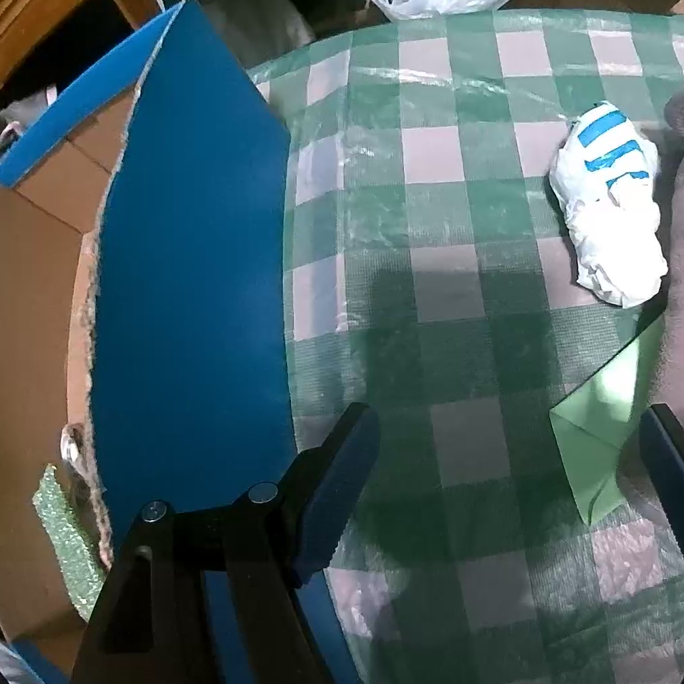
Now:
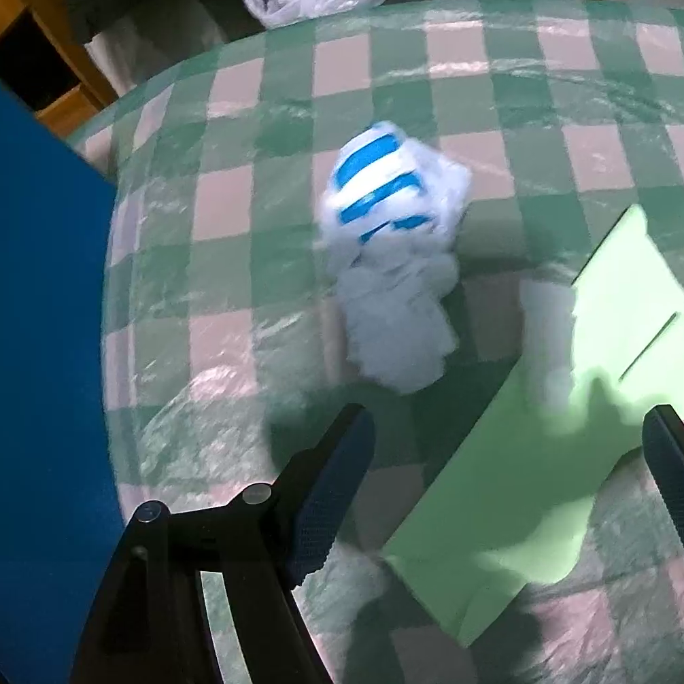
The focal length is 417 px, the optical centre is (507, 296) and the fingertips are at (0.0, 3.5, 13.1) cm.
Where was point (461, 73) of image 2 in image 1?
[622, 73]
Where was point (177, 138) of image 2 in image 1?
[369, 95]
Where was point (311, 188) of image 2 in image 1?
[517, 150]
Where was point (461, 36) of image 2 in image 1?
[617, 43]
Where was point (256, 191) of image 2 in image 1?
[464, 147]
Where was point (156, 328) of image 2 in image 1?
[371, 257]
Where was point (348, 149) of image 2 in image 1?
[588, 117]
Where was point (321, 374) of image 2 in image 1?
[543, 298]
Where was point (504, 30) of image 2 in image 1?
[648, 42]
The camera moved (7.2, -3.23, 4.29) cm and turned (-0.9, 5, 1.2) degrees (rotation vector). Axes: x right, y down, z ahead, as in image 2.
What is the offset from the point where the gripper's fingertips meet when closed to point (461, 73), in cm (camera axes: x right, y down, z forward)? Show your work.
Same point in image 1: (622, 73)
Lens distortion: too large to triangulate
Depth: about 18.7 cm
Right of the camera: about -2.3 cm
Down from the camera: about -11.2 cm
Offset = (right, down, depth) - fingertips = (-2.3, -11.2, 18.7) - (0.0, 3.5, 13.1) = (-2.3, -14.7, 5.6) cm
Would the fingertips close on that exact spot? no
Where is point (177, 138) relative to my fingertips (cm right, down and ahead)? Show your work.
Same point in image 1: (369, 95)
Lens distortion: too large to triangulate
Depth: about 15.3 cm
Right of the camera: about -16.9 cm
Down from the camera: about -8.2 cm
Offset = (right, down, depth) - fingertips = (-16.9, -8.2, 15.3) - (0.0, 3.5, 13.1) = (-16.9, -11.7, 2.2) cm
Would the fingertips close on that exact spot? no
